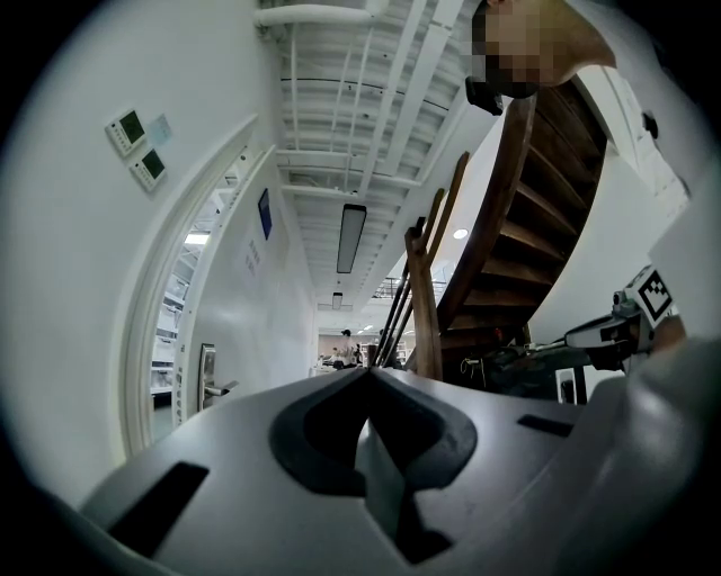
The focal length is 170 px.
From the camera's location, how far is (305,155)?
924 mm

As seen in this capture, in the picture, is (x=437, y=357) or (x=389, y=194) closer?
(x=437, y=357)

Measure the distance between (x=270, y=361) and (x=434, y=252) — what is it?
1.532 metres

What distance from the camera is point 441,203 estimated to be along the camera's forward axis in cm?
125.9

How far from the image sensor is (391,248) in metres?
2.059

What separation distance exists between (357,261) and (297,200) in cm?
133.5

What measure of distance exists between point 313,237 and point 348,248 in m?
0.637

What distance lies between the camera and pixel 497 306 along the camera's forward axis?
1216mm

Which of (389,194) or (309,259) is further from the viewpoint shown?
(309,259)

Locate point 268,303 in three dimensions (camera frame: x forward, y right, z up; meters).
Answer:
(1.019, -0.612, -0.102)

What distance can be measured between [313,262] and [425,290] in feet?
6.287

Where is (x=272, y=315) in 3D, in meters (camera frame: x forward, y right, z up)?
(1.127, -0.652, -0.202)

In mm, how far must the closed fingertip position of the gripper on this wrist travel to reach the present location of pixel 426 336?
1288

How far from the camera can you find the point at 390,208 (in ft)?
5.538

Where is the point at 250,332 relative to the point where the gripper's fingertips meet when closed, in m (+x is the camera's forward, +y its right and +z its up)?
(0.626, -0.562, -0.169)

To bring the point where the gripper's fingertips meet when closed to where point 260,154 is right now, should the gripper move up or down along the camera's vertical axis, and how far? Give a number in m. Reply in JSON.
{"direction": "up", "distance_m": 0.643}

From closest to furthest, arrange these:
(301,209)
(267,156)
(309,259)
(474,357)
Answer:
(267,156) → (474,357) → (301,209) → (309,259)

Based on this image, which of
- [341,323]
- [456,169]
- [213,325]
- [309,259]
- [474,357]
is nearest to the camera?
[213,325]

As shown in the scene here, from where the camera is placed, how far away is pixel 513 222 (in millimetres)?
907

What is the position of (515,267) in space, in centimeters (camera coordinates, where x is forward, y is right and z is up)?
(105.1, 117.4, 15.7)

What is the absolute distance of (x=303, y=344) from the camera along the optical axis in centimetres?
257.5

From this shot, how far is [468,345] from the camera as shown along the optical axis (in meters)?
1.489

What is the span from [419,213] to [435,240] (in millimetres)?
362

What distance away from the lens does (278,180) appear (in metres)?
1.046

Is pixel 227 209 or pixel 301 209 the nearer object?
pixel 227 209

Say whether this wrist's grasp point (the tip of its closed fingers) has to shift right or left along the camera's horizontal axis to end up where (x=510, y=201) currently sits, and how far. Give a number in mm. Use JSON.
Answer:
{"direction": "right", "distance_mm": 812}

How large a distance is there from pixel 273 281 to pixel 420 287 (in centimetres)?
115.2
